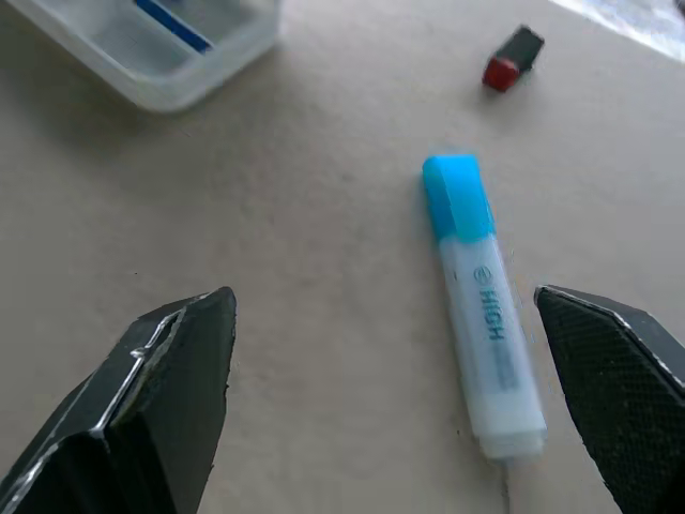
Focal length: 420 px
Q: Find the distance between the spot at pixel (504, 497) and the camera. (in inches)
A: It's roughly 5.5 in from the lens.
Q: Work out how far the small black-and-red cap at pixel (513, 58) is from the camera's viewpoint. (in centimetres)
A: Roughly 21.0 cm.
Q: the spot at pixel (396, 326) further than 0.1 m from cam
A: yes
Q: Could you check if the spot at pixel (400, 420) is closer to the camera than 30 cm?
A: yes
